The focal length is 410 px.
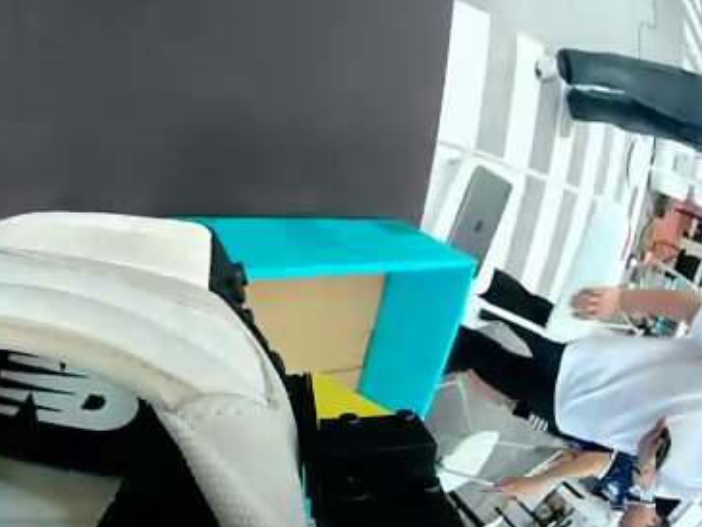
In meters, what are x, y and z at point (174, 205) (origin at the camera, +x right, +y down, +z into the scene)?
(-0.168, -0.054, 0.361)

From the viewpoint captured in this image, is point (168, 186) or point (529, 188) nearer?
point (168, 186)

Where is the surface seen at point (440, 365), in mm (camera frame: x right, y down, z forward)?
(102, 114, 440)

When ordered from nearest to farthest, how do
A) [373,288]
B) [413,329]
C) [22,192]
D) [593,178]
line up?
[22,192], [413,329], [373,288], [593,178]

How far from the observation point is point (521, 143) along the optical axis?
1761 mm

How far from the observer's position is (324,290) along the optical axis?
1.596 ft

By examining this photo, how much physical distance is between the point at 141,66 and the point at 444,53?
1.159 feet

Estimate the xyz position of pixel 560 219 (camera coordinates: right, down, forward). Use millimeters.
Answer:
(1270, -234, 2209)

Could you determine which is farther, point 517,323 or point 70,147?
point 517,323

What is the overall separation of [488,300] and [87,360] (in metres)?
1.325

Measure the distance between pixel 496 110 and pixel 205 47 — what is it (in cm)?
156.8

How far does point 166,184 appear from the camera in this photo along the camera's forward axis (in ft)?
1.144

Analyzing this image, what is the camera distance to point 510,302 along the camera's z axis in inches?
50.88

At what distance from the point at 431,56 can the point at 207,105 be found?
275mm

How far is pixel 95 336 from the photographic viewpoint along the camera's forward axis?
5.8cm

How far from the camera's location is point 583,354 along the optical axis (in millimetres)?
1031

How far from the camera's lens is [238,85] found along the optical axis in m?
0.346

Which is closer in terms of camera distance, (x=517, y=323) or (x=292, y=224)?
(x=292, y=224)

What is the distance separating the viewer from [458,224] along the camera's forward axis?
3.475 ft

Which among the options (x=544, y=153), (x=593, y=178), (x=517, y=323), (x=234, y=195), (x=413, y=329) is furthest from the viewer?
(x=593, y=178)

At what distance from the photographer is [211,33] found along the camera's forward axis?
313mm

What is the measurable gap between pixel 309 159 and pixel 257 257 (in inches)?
6.17

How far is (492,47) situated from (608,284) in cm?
107.1
